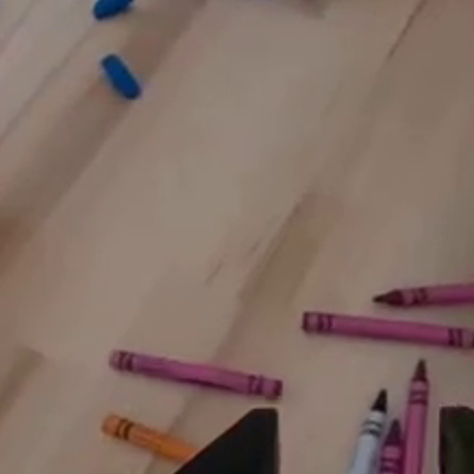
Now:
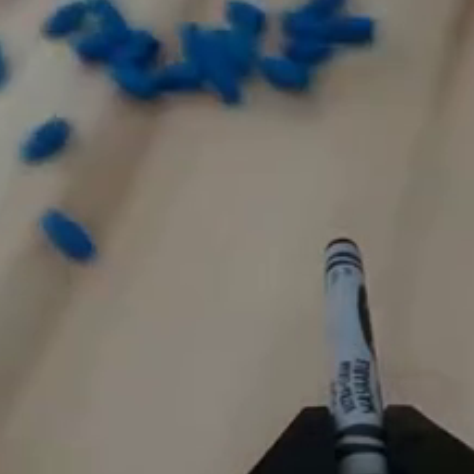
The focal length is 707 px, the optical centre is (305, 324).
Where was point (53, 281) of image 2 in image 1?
[108, 110]
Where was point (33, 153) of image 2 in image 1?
[102, 10]
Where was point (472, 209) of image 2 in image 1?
[423, 102]
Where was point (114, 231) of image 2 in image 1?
[157, 80]
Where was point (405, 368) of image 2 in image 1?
[345, 204]
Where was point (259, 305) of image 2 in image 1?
[252, 147]
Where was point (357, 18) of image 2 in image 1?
out of view
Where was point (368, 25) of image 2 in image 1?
out of view
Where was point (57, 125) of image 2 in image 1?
out of view
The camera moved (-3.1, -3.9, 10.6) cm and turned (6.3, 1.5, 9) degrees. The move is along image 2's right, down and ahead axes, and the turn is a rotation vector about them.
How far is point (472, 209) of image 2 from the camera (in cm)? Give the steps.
Same point in image 1: (423, 102)
Lens distortion: small
Without the rotation = (423, 102) rotated by (-6.3, -1.5, -9) degrees = (372, 172)
Disparity in x = 372 - 472 = -100 px
Pixels from centre = 372 - 305 = 67 px
Depth = (focal length × move right - pixels from centre × move ahead) / disparity = (707 × (-3.1) - 67 × 10.6) / (-100) = (-2191.7 - 710.2) / (-100) = -2901.9 / (-100) = 29.0 cm
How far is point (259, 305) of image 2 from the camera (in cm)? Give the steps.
Same point in image 1: (252, 147)
Lens distortion: small
Without the rotation = (252, 147) rotated by (-6.3, -1.5, -9) degrees = (214, 239)
Disparity in y = 239 - 305 = -66 px
Pixels from centre = 239 - 324 = -85 px
Depth = (focal length × move down - pixels from centre × move ahead) / disparity = (707 × (-3.9) - (-85) × 10.6) / (-66) = (-2757.3 - (-901)) / (-66) = -1856.3 / (-66) = 28.1 cm
